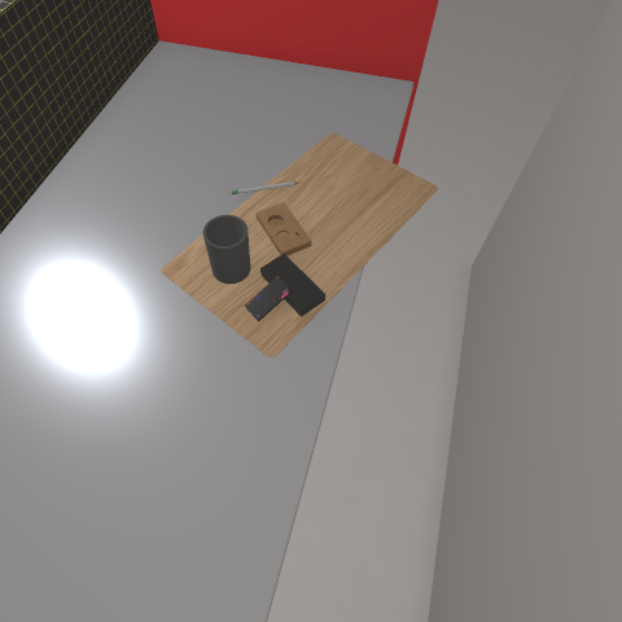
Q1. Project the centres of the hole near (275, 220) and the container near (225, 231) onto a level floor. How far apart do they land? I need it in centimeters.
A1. 13.2

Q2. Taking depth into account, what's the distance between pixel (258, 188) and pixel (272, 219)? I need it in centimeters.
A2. 9.0

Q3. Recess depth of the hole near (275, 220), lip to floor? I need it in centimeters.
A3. 1.1

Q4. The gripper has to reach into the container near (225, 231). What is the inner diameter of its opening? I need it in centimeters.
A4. 6.6

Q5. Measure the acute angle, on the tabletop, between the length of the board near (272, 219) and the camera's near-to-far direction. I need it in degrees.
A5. 33

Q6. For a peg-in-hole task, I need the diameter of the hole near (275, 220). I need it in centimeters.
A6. 3.1

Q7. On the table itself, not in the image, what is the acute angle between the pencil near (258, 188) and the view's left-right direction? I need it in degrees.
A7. 13

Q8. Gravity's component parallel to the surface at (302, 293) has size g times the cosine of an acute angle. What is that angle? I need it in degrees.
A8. 90

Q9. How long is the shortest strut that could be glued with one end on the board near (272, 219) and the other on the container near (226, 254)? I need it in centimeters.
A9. 5.9

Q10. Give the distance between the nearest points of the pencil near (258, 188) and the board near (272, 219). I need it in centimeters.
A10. 5.5

